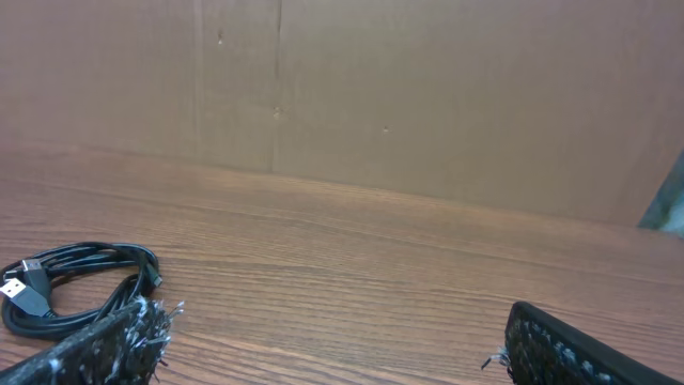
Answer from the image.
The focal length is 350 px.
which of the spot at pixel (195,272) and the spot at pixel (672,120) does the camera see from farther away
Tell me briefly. Farther: the spot at pixel (672,120)
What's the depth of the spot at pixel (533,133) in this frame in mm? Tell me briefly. Maybe 571 millimeters.
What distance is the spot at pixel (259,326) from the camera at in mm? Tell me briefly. The spot at pixel (259,326) sits about 325 millimeters away.
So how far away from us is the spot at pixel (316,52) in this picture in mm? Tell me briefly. 561 millimeters from the camera.
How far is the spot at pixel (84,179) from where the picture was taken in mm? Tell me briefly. I'd say 551 millimeters.
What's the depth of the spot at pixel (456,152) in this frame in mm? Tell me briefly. Somewhere near 599 millimeters.
